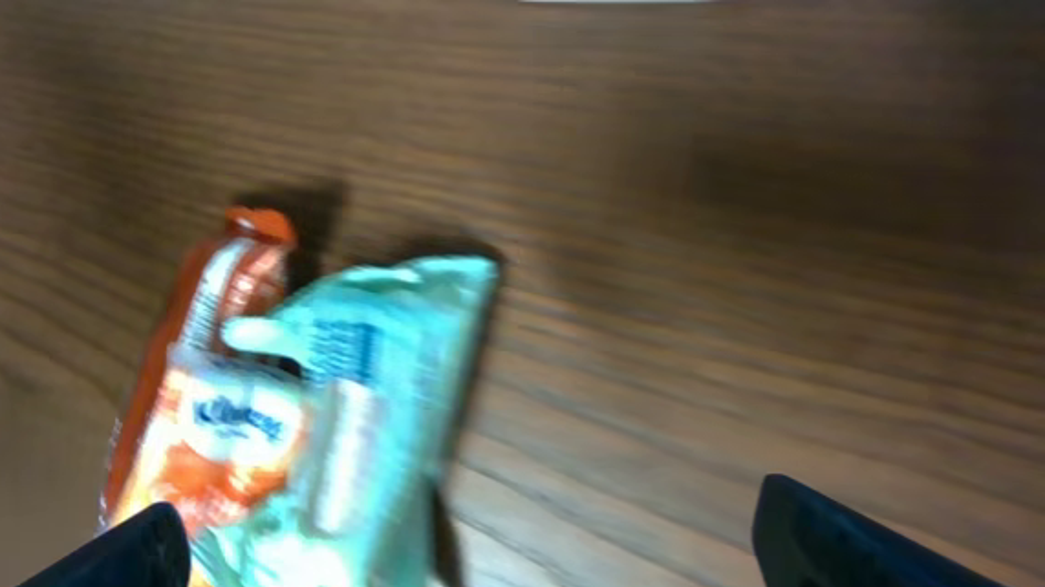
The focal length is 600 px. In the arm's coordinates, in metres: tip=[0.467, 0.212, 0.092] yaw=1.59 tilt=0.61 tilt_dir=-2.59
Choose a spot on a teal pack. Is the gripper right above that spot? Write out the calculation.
Teal pack: at (319, 565)
Where the gripper would land: (558, 464)
Offset right in the image: about -0.058 m
Offset up in the image: about -0.025 m
Image right, in the arm's axes = (cos(yaw), sin(yaw)) = (cos(1.59), sin(1.59)) = (-0.019, 1.000)
Image up, in the arm's axes = (-sin(yaw), cos(yaw)) = (-1.000, -0.019)
Move = offset right * image right + offset up * image up = -0.058 * (-0.019, 1.000) + (-0.025) * (-1.000, -0.019) = (0.026, -0.058) m
Goal = tip + move = (0.467, 0.212) + (0.026, -0.058) = (0.493, 0.154) m
Length of the move = sqrt(0.026^2 + (-0.058)^2) = 0.064 m
Lined up (within 0.02 m)? 0.064 >= 0.02, so no
